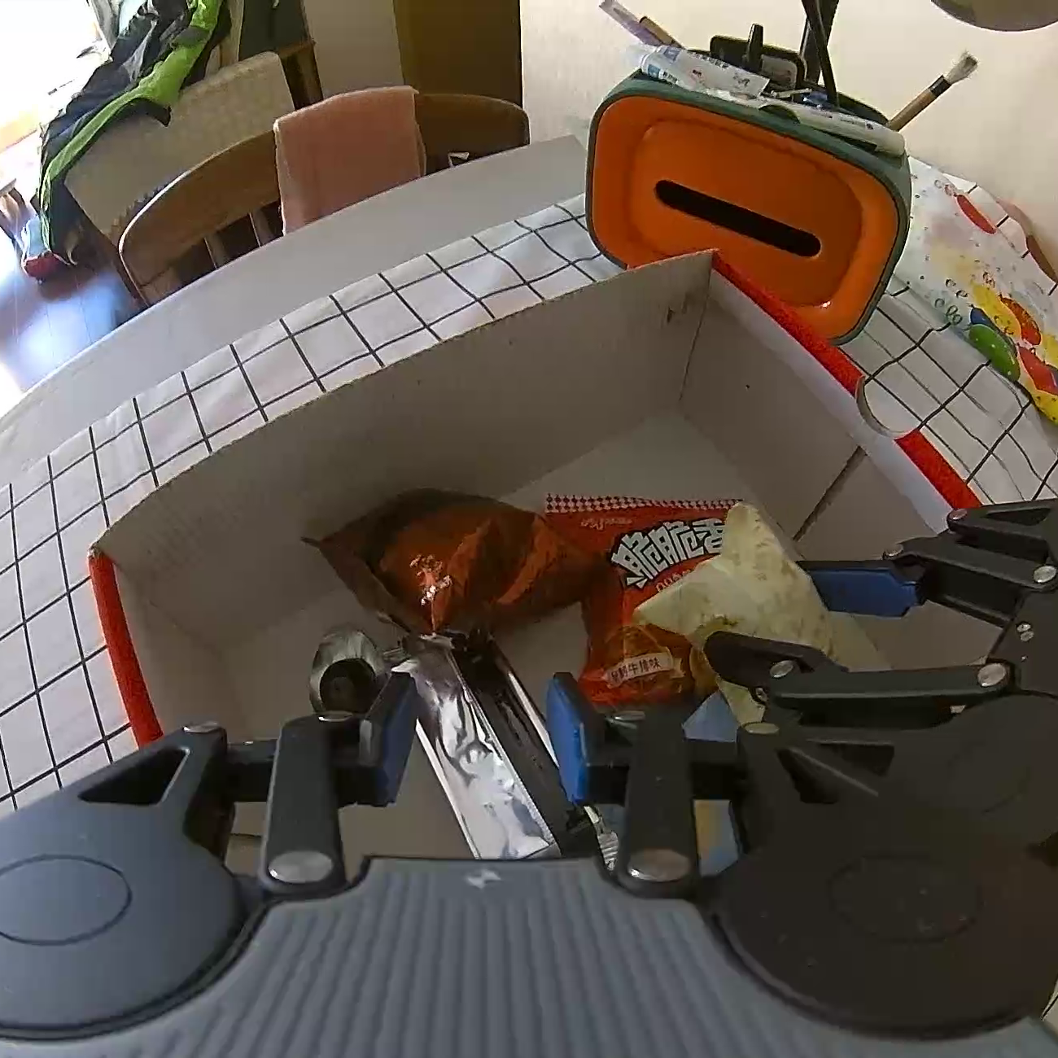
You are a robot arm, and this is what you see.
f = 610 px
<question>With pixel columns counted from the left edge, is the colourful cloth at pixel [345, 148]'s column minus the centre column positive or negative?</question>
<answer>negative</answer>
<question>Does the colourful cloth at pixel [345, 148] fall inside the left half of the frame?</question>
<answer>yes</answer>
